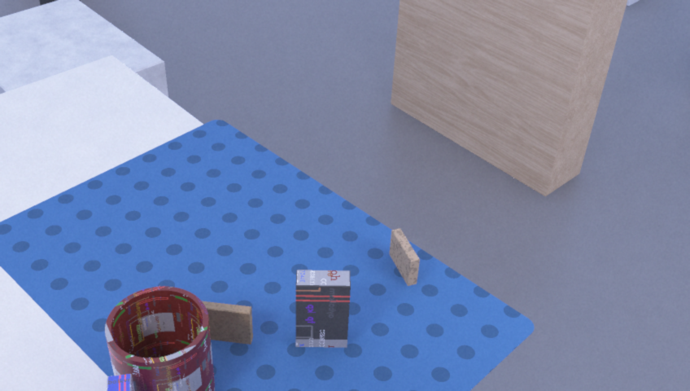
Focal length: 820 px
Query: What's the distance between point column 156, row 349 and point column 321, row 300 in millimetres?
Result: 160
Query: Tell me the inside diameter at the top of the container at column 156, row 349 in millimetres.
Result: 75
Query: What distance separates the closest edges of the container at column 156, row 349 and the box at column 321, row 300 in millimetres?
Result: 82
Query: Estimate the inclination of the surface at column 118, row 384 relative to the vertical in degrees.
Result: 90
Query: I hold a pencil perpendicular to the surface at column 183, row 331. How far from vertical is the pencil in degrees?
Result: 90
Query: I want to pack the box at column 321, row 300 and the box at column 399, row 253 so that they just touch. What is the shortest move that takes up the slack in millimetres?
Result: 90
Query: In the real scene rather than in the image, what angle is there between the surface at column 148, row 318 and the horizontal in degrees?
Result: 90
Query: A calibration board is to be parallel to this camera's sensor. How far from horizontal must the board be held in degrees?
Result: 51
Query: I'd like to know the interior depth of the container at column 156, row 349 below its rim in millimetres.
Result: 85
